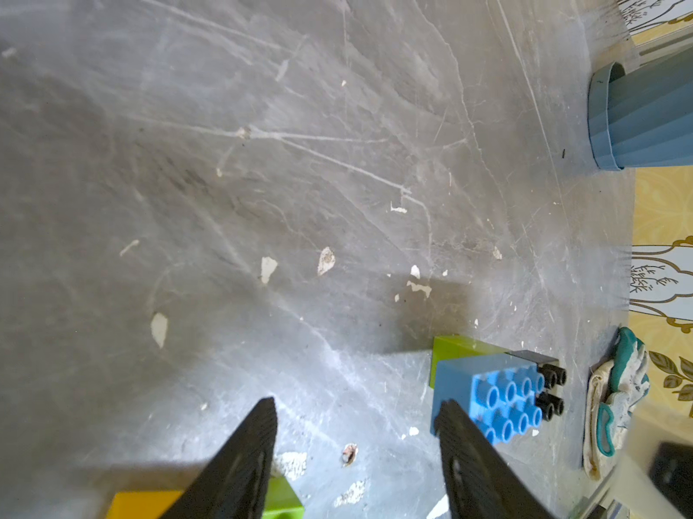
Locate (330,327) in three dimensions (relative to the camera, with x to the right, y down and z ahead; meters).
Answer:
(-0.008, 0.032, 0.147)

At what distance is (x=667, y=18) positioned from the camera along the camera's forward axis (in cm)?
49.9

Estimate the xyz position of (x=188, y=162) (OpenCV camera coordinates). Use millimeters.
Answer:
(-58, -34, 108)

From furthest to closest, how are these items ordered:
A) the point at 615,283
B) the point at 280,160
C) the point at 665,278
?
1. the point at 665,278
2. the point at 615,283
3. the point at 280,160

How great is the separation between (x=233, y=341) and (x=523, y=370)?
141mm

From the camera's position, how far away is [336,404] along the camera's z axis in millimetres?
151

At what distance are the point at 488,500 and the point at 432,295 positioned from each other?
5.32 inches

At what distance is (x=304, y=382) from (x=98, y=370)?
0.252 ft

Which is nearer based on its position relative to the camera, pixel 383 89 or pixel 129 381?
pixel 129 381

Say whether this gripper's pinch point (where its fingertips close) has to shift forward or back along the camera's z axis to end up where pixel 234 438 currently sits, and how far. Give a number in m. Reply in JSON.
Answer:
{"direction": "back", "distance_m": 0.020}

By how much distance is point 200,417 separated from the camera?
4.49 inches

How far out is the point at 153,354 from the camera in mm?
104

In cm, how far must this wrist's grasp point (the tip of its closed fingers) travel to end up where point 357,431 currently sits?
7.4

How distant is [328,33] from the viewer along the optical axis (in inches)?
5.51

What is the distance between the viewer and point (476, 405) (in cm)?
12.3

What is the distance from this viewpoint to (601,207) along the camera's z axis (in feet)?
1.350

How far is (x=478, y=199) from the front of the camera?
222 millimetres

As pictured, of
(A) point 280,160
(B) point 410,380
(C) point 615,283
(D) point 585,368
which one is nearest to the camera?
(A) point 280,160

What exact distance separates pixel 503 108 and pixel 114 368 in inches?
11.67

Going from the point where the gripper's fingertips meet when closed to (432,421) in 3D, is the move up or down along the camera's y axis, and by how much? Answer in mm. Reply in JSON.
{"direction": "down", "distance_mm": 28}

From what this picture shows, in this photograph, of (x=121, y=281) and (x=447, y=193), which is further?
(x=447, y=193)

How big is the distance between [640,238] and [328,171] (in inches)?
28.75

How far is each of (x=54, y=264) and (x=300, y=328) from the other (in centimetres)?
8.7

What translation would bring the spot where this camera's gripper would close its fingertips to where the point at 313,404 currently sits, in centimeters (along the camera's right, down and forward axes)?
(-1.8, 1.8, 4.6)

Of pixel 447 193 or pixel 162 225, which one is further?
pixel 447 193

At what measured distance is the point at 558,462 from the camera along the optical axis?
33.6 cm

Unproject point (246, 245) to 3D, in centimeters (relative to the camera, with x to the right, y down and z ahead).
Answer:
(-4.1, -0.6, 12.1)
